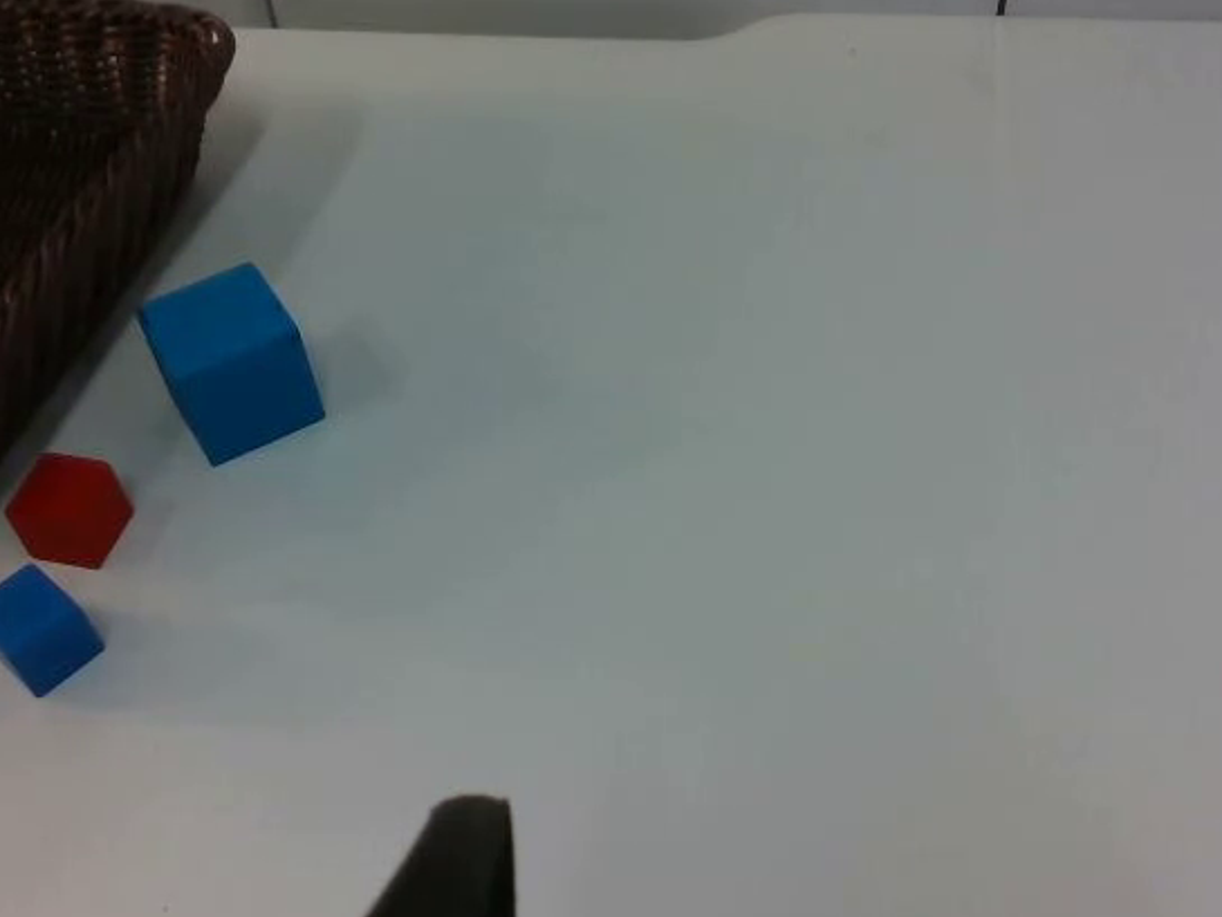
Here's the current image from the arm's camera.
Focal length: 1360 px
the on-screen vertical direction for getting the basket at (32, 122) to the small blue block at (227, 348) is down
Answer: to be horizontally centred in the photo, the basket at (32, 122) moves right.
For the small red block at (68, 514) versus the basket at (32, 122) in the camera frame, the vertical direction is down.
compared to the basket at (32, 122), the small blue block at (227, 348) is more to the right in this shot.
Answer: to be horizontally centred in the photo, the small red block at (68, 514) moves right.
